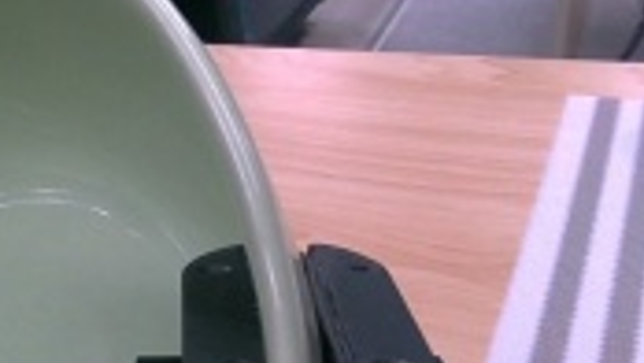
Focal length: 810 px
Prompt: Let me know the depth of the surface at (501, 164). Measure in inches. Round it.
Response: That's 16 in.

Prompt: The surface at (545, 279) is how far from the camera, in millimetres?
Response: That's 339 mm.

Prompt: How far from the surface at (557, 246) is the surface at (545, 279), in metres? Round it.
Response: Roughly 0.02 m in a straight line.

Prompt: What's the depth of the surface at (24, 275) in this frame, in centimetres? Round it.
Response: 16 cm.

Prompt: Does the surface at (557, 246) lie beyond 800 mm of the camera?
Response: No.

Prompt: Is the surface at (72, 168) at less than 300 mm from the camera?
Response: Yes.

